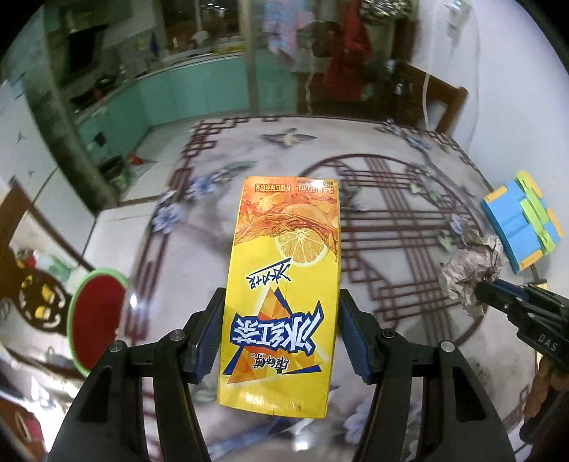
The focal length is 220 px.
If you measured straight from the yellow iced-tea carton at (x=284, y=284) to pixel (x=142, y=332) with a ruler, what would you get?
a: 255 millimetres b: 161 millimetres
a: 255 millimetres

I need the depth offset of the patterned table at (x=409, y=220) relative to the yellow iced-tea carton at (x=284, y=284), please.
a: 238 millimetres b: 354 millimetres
a: 238 millimetres

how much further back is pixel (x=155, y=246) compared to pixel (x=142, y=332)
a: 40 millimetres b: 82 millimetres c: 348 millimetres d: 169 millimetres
b: 82 millimetres

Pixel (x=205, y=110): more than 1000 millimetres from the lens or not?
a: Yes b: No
a: Yes

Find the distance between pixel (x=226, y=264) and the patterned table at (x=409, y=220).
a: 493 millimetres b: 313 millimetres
b: 313 millimetres

